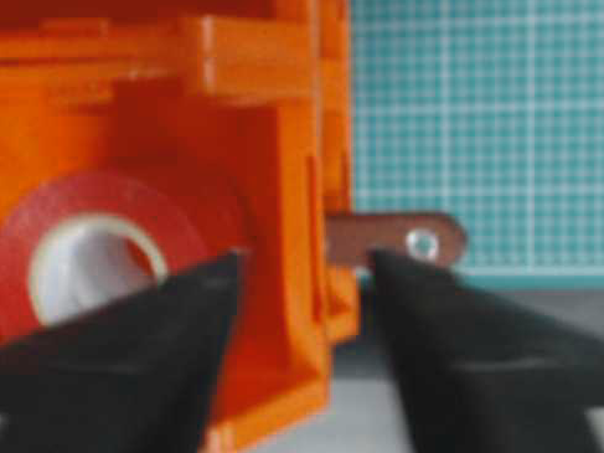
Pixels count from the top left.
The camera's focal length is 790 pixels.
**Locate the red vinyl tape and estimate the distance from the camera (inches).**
(94, 250), 8.7 inches

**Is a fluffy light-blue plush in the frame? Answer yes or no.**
No.

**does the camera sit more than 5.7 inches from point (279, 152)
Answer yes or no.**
Yes.

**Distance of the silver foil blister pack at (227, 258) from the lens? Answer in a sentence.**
I can't see the silver foil blister pack here.

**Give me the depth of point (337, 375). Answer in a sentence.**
Its depth is about 20.1 inches.

